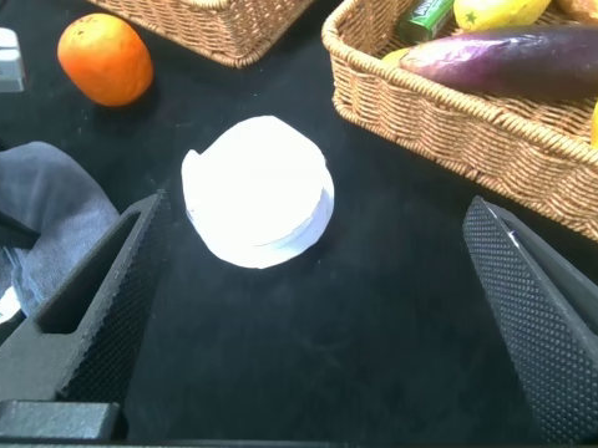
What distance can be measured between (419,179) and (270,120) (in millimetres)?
113

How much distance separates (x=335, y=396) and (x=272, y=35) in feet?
1.015

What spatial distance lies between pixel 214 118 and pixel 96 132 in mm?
119

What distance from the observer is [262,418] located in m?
0.238

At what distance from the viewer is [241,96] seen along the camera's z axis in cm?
35.7

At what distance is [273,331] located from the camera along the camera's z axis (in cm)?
26.0

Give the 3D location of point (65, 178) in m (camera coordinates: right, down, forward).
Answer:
(-0.194, -0.038, 0.329)

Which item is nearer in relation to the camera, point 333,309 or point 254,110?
point 333,309

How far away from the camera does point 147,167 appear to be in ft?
1.125

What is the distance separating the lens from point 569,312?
0.078m

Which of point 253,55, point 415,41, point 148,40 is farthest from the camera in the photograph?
point 148,40

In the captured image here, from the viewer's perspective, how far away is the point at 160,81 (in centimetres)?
38.5

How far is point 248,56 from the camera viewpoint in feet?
1.199

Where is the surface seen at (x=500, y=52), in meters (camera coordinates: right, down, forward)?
(0.130, -0.111, 0.264)

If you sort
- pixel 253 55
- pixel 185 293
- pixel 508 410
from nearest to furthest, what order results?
pixel 508 410, pixel 185 293, pixel 253 55

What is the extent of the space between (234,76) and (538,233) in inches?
10.85

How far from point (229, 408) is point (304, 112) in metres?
0.228

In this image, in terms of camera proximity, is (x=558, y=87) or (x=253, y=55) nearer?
(x=558, y=87)

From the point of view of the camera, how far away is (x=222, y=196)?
272mm

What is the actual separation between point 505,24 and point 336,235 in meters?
0.193

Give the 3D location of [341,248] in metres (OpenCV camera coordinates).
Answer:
(0.029, 0.017, 0.276)

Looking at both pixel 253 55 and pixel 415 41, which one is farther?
pixel 253 55

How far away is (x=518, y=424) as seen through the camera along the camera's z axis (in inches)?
8.41
